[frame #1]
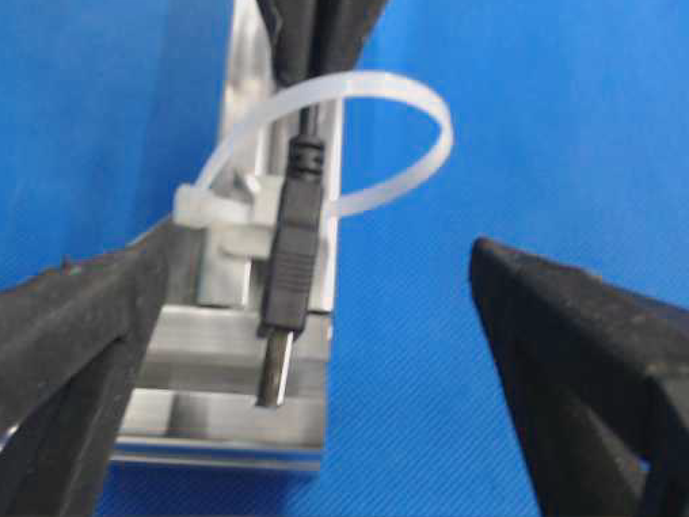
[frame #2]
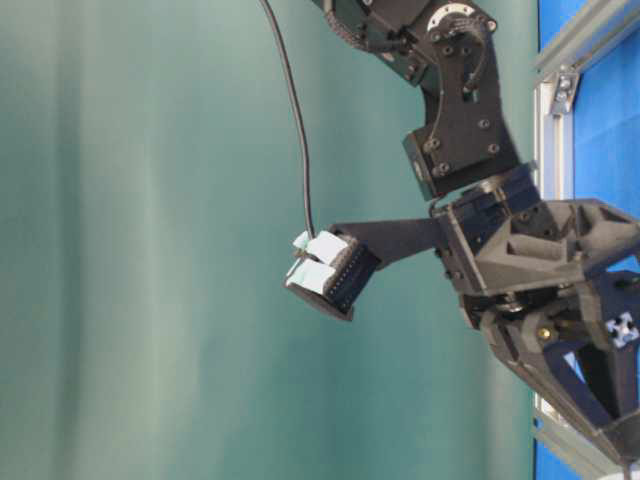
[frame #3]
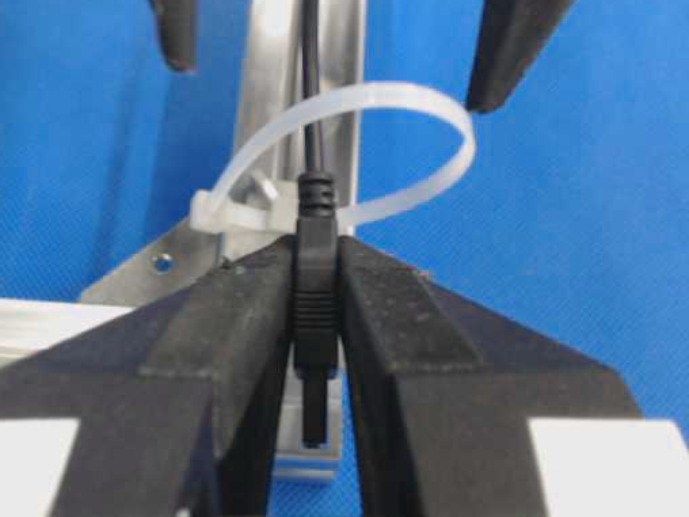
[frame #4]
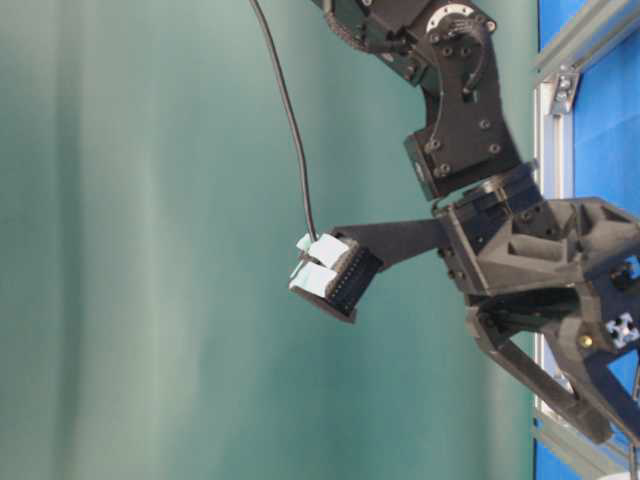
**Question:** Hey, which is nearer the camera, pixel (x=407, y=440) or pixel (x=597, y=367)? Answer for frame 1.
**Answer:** pixel (x=597, y=367)

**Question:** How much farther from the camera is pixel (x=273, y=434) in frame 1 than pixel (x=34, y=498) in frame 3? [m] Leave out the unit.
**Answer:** 0.112

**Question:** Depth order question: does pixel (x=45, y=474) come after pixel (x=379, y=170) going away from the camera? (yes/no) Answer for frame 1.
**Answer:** no

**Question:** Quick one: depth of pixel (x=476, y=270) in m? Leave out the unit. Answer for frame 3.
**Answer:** 0.220

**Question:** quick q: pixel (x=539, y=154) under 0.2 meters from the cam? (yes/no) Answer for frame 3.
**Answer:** no

